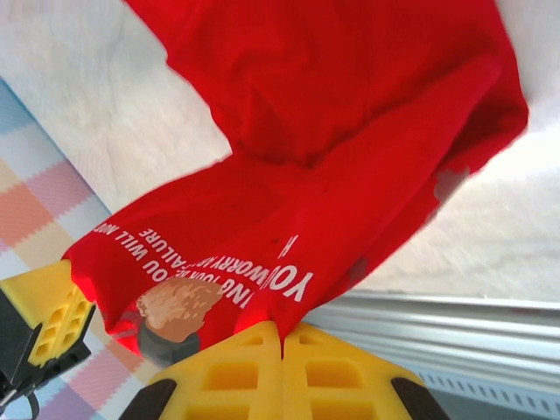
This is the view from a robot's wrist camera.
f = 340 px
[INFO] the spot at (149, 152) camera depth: 46.0 centimeters
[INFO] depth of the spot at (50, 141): 68.0 centimeters
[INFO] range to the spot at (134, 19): 32.6 centimeters
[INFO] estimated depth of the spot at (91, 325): 68.0 centimeters
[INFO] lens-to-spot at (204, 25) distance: 27.9 centimeters
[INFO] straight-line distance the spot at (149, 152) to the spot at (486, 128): 39.2 centimeters
